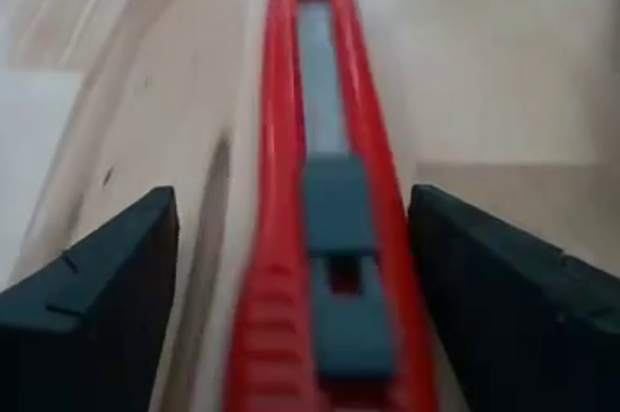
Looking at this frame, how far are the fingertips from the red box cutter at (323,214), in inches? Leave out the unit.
0.5
